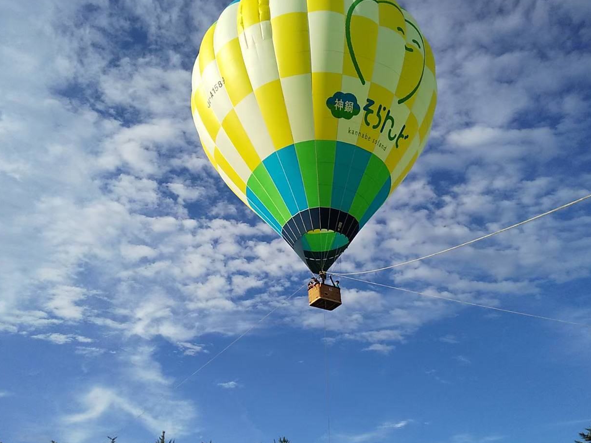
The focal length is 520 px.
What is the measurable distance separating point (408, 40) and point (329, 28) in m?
2.94

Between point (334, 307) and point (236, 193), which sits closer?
point (334, 307)

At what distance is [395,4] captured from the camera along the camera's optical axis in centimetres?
1797

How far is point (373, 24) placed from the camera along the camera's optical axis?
16774mm

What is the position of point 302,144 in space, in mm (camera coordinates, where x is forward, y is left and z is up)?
(16307, -204, 2377)

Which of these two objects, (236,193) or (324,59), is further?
(236,193)

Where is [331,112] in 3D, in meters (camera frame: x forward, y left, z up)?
(16.11, -1.11, 3.34)

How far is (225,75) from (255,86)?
1.27 metres

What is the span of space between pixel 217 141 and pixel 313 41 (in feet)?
15.1

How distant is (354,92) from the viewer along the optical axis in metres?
16.2

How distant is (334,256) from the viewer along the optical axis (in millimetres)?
16749

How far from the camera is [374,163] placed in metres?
16.9

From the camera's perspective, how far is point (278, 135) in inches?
649

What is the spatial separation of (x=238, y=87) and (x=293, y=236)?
5066mm

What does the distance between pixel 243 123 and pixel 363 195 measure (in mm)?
4505

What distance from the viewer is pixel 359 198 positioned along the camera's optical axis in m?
16.8

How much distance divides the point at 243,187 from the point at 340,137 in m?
3.99

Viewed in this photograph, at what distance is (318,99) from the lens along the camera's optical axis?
52.9 ft

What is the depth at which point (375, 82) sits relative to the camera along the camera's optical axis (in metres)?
16.5

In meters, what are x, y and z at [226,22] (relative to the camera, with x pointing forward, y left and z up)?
(17.60, 2.29, 6.65)
